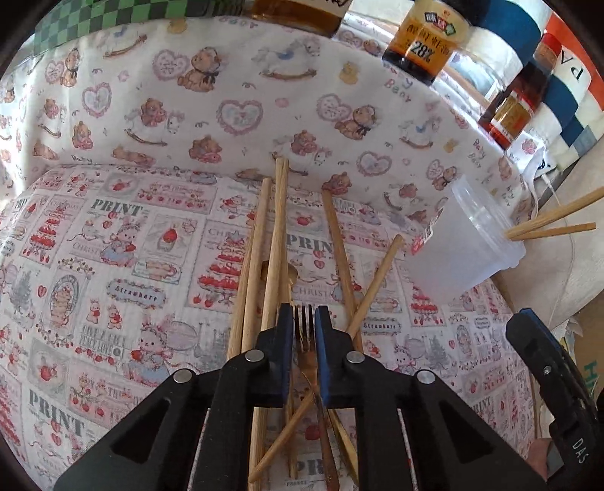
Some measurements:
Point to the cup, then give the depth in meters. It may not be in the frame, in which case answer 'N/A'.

column 464, row 249, 0.153 m

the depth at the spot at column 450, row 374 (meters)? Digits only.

0.159

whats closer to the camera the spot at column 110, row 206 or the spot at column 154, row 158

spot at column 110, row 206

